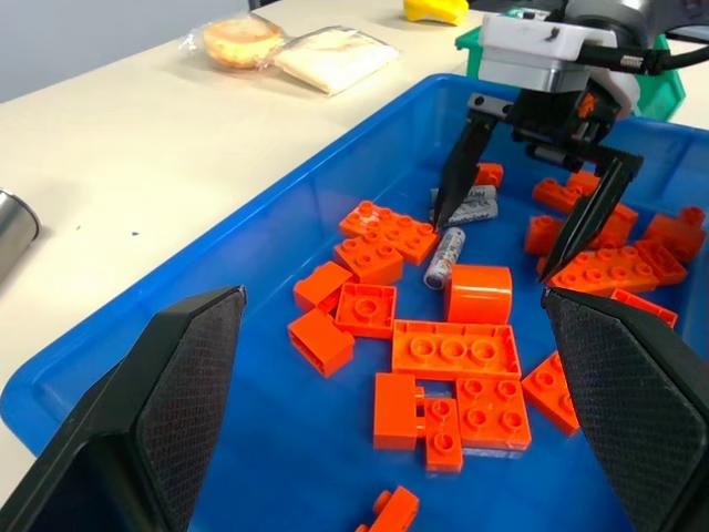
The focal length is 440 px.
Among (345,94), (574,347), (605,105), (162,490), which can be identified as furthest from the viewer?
(345,94)

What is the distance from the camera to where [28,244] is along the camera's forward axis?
29.4 centimetres

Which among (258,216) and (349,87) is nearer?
(258,216)

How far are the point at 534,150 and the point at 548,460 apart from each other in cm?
17.1

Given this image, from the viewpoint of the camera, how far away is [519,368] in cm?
20.3

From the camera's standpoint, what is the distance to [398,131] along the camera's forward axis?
316mm

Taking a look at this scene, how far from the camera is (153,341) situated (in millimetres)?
69

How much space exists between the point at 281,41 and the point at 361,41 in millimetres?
95

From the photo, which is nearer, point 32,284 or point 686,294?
point 686,294

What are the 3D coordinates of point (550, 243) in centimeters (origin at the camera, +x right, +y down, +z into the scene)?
(12.4, -1.6, 27.0)

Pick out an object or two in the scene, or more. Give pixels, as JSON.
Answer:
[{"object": "lone battery", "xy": [445, 258]}]

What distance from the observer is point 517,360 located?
0.21 meters

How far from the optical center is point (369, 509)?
175mm

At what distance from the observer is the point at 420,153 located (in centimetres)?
35.6

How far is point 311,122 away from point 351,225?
0.19 meters

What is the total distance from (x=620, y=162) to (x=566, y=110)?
0.04 m

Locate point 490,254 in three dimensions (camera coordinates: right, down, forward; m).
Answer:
(0.088, -0.009, 0.278)

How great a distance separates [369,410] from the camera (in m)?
0.20
